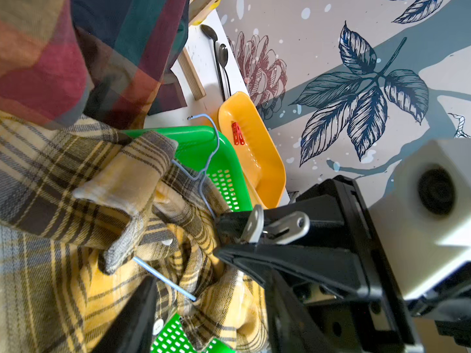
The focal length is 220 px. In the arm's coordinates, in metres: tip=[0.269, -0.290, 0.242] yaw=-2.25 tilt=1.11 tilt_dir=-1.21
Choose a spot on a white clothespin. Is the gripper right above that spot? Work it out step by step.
White clothespin: at (275, 228)
Going straight down, the gripper lands at: (99, 274)
Gap right in the image ≈ 0.054 m
Gap up in the image ≈ 0.026 m
Image right, in the arm's axes = (cos(yaw), sin(yaw)) = (cos(-2.25), sin(-2.25)) = (-0.628, -0.778)
Image up, in the arm's axes = (-sin(yaw), cos(yaw)) = (0.778, -0.628)
Move = gap right * image right + gap up * image up = 0.054 * (-0.628, -0.778) + 0.026 * (0.778, -0.628) = (-0.014, -0.058) m
Goal = tip + move = (0.269, -0.290) + (-0.014, -0.058) = (0.255, -0.348) m
Length of the move = sqrt((-0.014)^2 + (-0.058)^2) = 0.060 m
Lined up (within 0.02 m)? 0.060 >= 0.02, so no
